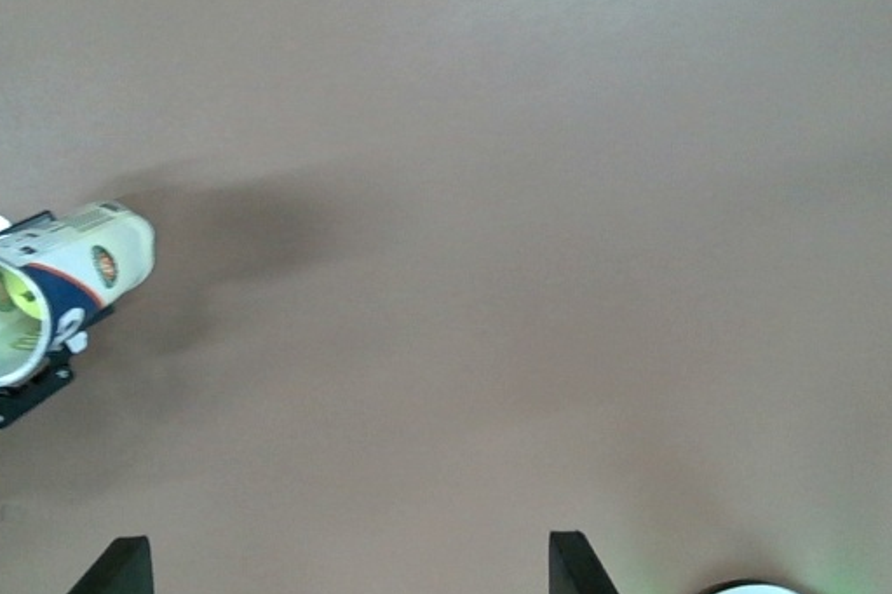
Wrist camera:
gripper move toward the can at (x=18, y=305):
left by 20.0 cm; up by 3.2 cm; forward by 22.1 cm
